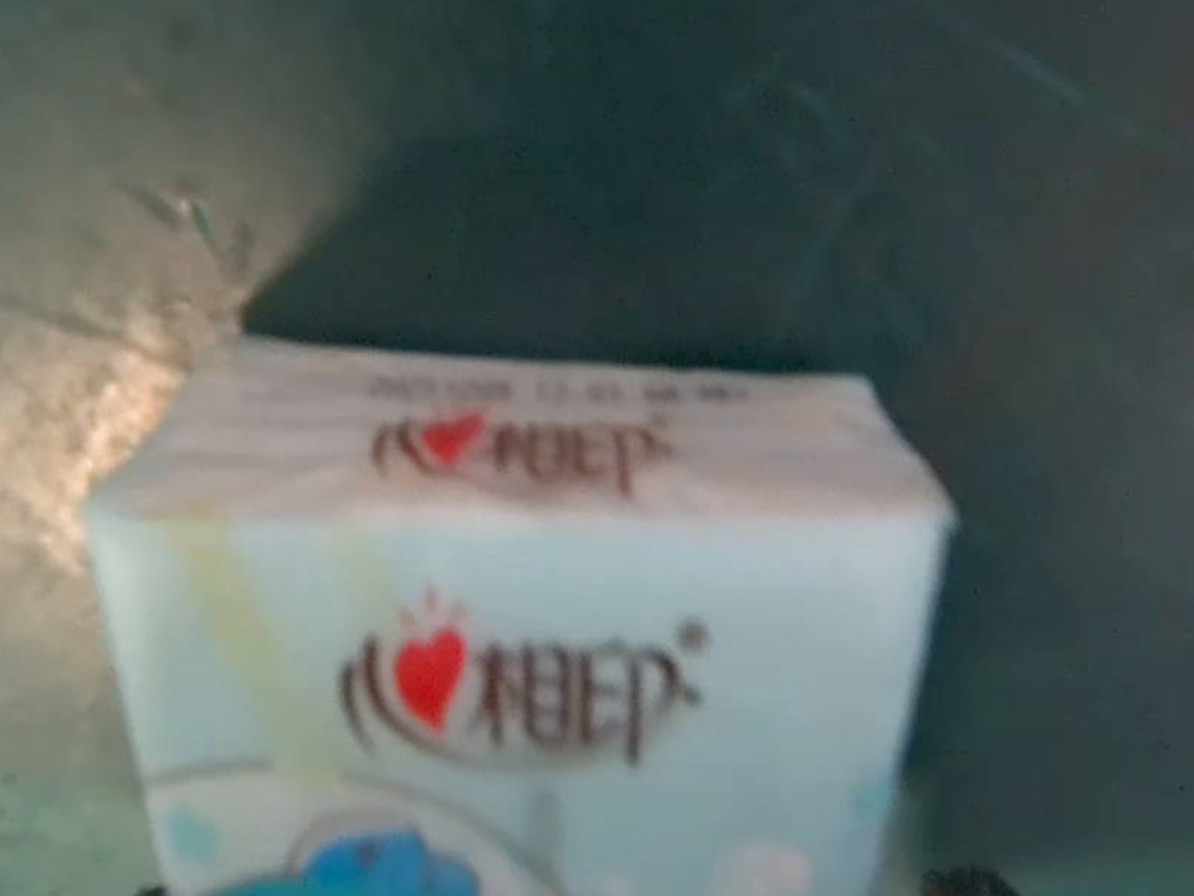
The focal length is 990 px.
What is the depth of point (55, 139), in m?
0.079
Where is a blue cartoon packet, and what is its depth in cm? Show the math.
Location: (506, 783)
Edges: (146, 791), (885, 843)
Size in pixels = √((885 - 146)² + (843 - 791)²) = 741 px
Actual size ≈ 5.0 cm
Depth = focal length · actual size / size in pixels = 990 · 5.0 / 741 = 6.7 cm
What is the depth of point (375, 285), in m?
0.082
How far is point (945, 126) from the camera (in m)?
0.076
